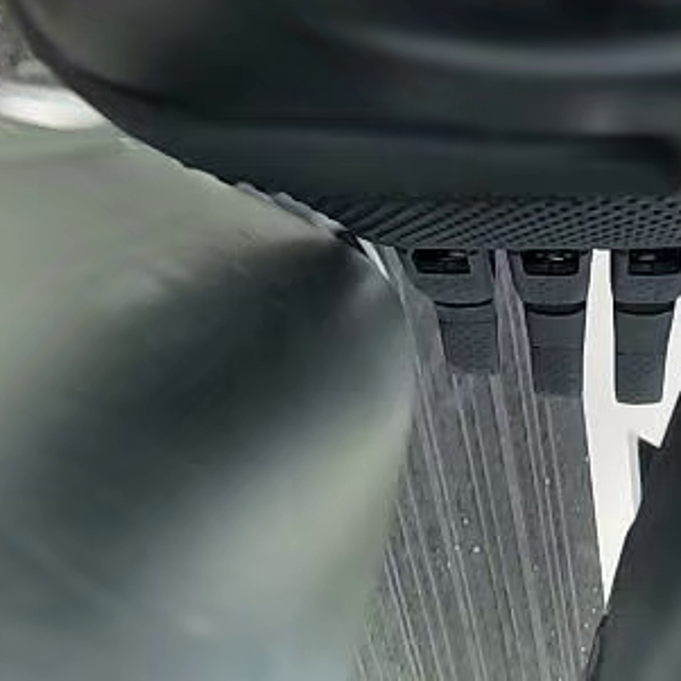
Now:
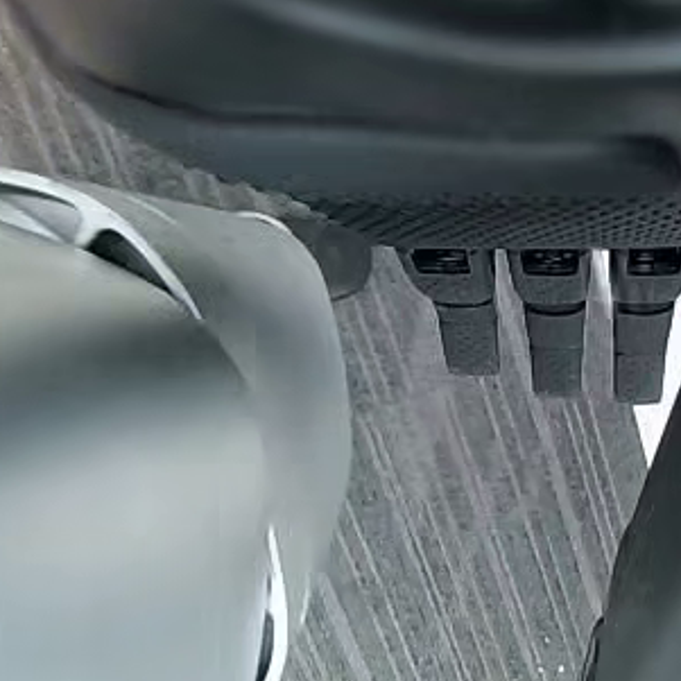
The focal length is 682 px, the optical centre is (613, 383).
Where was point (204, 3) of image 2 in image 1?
on the gripper
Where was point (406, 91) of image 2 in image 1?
on the gripper
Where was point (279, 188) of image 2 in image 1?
on the gripper
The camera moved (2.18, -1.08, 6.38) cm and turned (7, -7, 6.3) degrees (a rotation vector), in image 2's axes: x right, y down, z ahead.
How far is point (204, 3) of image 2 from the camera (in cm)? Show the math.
In image 1: it moves with the camera, so can't triangulate
Depth: about 4.6 cm
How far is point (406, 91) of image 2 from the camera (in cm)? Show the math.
In image 1: it moves with the camera, so can't triangulate
Depth: about 5.2 cm
